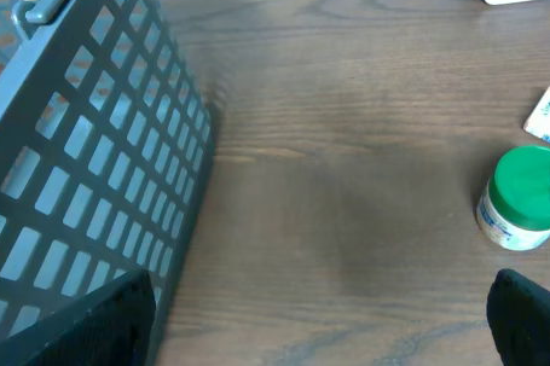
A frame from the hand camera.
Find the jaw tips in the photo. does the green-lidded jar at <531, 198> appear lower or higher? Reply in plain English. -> The green-lidded jar at <531, 198> is higher in the photo.
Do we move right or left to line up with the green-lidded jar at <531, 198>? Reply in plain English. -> The lateral correction needed for the green-lidded jar at <531, 198> is to the right.
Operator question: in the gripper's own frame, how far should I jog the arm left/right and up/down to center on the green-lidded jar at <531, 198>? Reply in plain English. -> In the end effector's frame, pointing the fingers straight at the green-lidded jar at <531, 198> calls for a shift of 16.5 cm right and 9.4 cm down.
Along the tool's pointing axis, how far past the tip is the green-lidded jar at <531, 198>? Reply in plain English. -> Only counting the approach direction, the green-lidded jar at <531, 198> is forward of the fingertip plane by 18.6 cm.
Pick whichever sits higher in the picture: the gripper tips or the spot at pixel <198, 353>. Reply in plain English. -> In the picture, the gripper tips appear higher than the spot at pixel <198, 353>.
